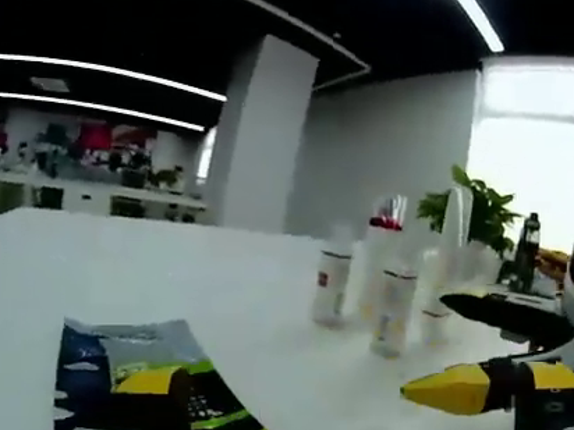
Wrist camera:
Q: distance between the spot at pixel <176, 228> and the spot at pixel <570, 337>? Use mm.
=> approx 821 mm
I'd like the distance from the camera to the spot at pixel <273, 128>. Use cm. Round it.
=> It's about 285 cm away.
